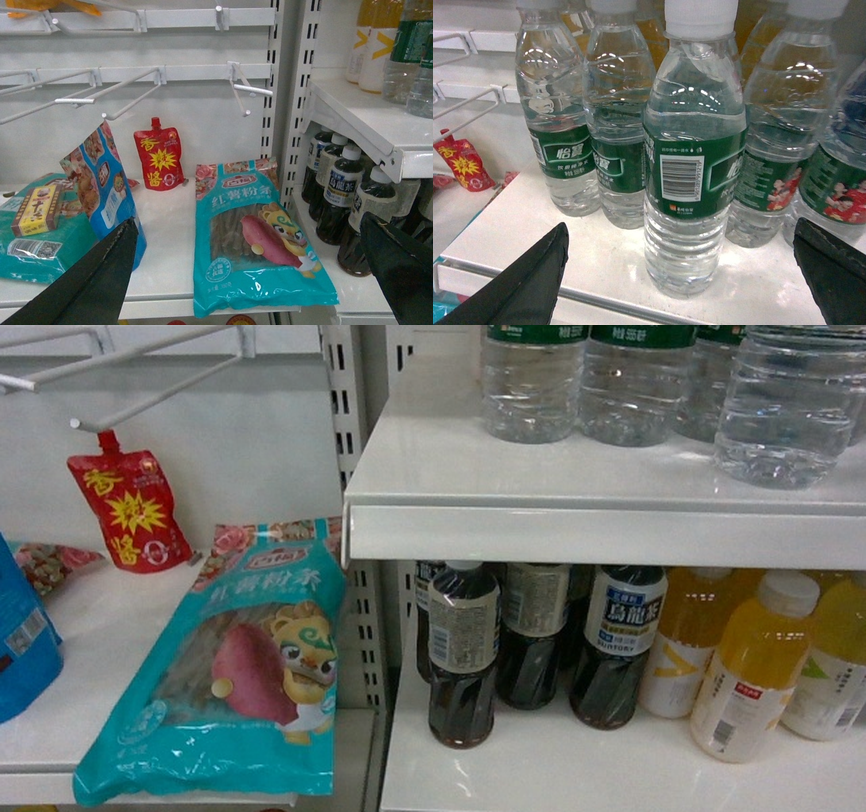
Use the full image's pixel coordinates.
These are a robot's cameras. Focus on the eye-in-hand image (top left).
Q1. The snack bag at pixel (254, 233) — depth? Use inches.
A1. I'd estimate 17.7 in.

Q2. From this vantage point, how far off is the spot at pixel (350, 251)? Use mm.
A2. Maybe 478 mm.

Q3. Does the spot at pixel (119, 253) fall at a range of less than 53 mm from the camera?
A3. no

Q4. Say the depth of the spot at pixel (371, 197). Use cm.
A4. The depth is 41.9 cm.

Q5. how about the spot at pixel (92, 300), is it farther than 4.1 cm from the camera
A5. yes

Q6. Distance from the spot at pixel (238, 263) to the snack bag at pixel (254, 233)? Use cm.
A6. Best guess: 6.1 cm.

